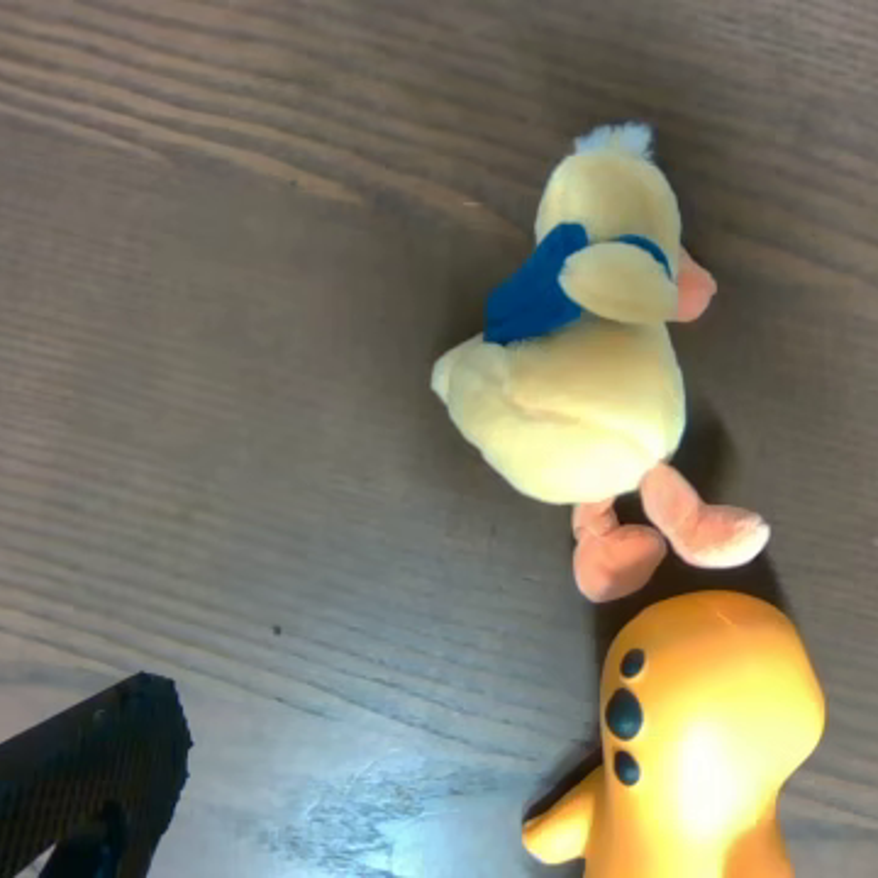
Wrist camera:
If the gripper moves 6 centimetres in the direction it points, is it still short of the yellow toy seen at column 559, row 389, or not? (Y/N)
Y
